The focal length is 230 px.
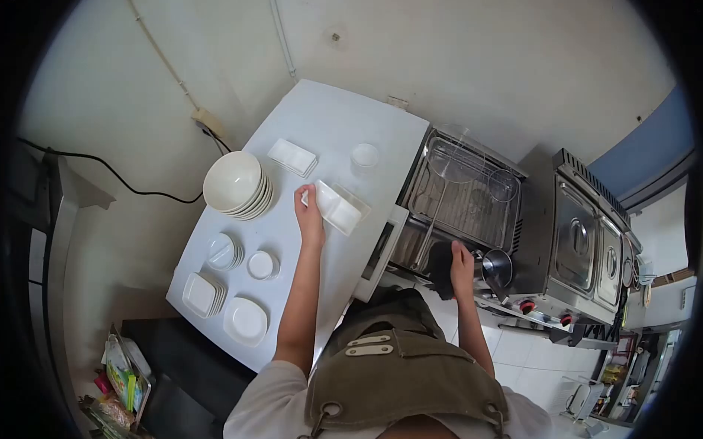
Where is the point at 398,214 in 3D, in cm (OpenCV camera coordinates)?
(13.2, -1.3, 62.6)

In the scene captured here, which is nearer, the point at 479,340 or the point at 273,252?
the point at 479,340

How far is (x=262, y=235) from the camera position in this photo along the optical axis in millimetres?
585

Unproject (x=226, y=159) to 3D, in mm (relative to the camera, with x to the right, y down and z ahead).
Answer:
(-286, -138, 453)

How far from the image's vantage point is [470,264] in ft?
1.39

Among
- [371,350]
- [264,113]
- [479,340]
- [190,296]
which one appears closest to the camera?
[371,350]

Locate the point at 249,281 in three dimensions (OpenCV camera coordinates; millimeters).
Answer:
(-276, 167, 554)

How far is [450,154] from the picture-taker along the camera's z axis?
0.73 m

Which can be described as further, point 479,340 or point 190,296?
point 190,296

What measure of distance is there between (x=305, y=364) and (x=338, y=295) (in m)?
0.21

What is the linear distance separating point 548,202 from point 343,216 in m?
0.71

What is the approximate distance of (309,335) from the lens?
0.41 meters

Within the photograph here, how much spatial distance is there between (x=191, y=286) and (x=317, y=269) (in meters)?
0.36

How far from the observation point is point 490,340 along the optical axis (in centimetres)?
118.8

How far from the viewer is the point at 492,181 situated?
0.71 metres

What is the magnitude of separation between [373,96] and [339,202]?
0.53 meters

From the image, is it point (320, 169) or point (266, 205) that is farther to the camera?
point (320, 169)

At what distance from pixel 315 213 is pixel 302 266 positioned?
4.28 inches

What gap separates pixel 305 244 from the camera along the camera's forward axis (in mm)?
440

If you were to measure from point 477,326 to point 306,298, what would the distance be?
351mm

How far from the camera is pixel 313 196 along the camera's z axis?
1.502ft

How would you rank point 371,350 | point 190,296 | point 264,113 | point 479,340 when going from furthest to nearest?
point 264,113
point 190,296
point 479,340
point 371,350

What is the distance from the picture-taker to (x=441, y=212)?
798mm
